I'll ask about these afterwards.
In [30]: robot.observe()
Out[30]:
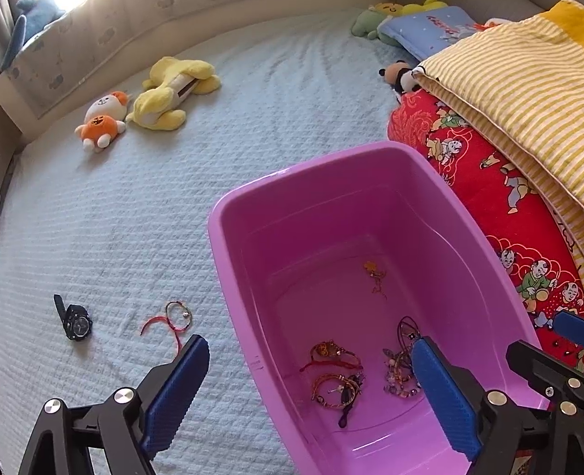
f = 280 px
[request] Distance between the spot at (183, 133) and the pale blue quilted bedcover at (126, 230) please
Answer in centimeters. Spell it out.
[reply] twenty-six centimetres
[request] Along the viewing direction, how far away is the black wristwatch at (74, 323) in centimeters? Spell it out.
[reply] thirty-eight centimetres
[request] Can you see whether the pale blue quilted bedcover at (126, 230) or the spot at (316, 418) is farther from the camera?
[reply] the pale blue quilted bedcover at (126, 230)
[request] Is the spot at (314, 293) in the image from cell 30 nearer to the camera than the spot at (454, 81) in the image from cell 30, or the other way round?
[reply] the spot at (454, 81) in the image from cell 30
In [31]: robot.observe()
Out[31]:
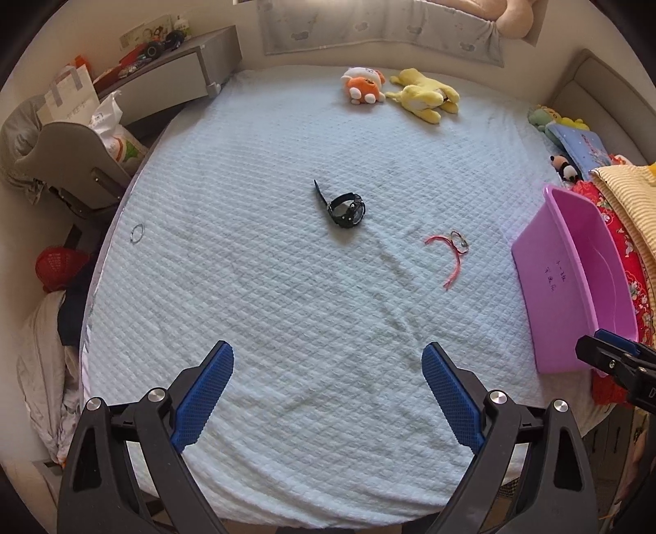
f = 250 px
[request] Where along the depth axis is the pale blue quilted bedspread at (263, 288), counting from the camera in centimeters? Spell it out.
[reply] forty-three centimetres
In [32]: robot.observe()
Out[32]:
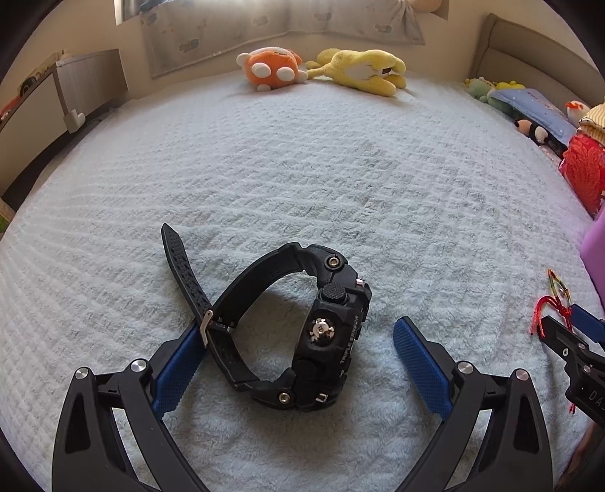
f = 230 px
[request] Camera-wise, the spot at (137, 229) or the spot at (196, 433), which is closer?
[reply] the spot at (196, 433)
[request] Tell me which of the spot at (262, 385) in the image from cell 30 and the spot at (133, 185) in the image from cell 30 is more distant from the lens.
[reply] the spot at (133, 185) in the image from cell 30
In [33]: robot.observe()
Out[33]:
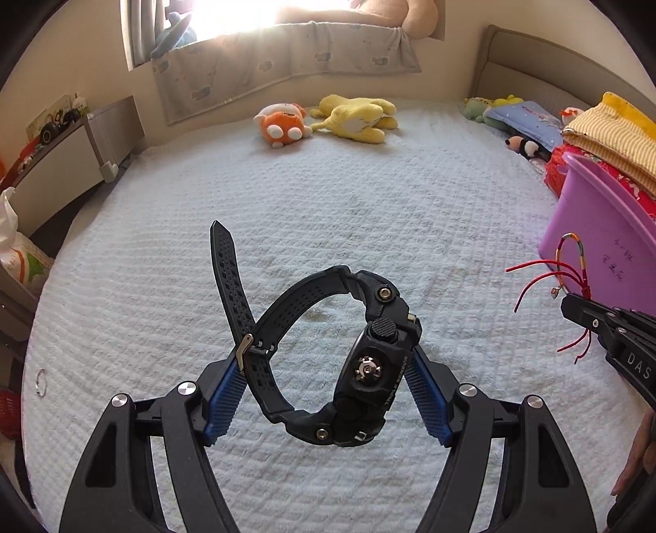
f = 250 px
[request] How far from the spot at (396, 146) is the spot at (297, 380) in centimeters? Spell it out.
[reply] fifty-nine centimetres
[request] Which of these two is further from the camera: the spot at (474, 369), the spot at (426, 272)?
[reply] the spot at (426, 272)
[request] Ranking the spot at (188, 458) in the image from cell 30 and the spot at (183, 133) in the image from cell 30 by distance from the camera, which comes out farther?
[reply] the spot at (183, 133) in the image from cell 30
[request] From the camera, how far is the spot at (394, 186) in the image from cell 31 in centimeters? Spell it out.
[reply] fifty-two centimetres
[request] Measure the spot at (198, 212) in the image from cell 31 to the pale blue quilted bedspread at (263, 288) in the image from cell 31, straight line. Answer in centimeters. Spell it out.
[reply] twenty-five centimetres
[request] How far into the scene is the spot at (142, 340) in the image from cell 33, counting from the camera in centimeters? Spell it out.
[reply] twenty-four centimetres
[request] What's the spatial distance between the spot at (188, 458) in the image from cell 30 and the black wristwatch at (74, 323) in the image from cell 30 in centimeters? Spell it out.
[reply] thirty-one centimetres
